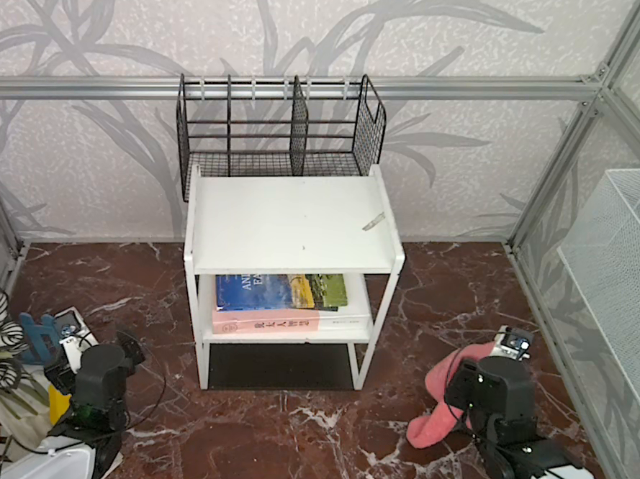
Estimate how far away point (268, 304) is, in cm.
83.7
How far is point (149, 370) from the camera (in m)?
1.02
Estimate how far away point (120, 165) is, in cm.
112.0
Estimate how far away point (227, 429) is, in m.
0.94
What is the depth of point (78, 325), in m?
0.77
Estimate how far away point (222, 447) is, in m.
0.92
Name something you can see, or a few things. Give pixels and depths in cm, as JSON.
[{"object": "black wire organizer basket", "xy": [320, 121], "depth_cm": 105.3}]
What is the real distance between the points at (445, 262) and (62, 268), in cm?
86.4
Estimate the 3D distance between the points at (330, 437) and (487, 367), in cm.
35.1
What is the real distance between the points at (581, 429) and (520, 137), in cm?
57.5
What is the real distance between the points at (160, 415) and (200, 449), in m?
0.10
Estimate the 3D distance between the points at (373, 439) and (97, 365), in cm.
51.4
